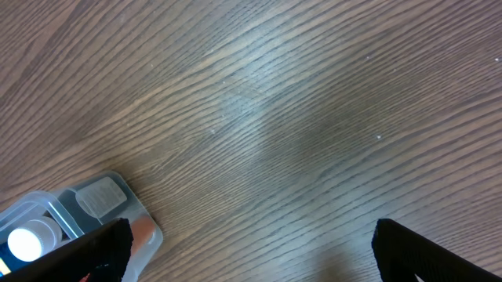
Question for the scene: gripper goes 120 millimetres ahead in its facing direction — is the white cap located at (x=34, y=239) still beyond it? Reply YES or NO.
NO
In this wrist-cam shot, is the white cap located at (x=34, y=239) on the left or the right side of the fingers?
left
